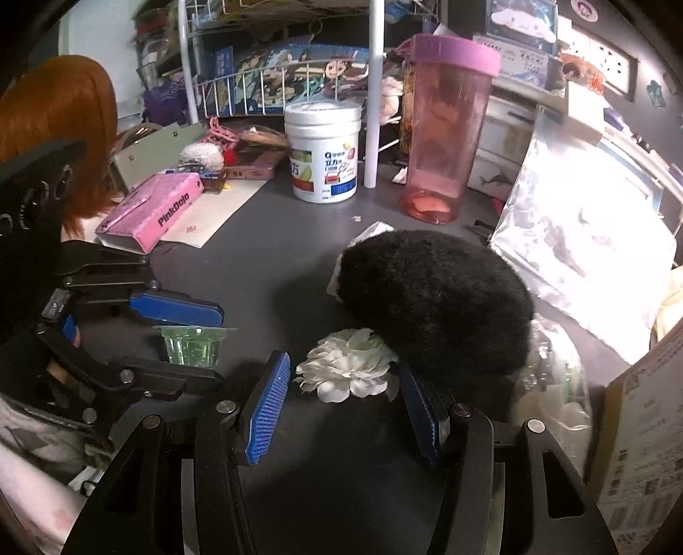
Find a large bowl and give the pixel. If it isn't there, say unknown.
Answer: unknown
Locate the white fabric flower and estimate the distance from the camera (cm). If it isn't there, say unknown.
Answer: (x=348, y=369), 10.5 centimeters
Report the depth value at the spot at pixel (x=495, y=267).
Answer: 9.4 centimeters
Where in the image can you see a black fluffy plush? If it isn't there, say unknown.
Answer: (x=436, y=299)
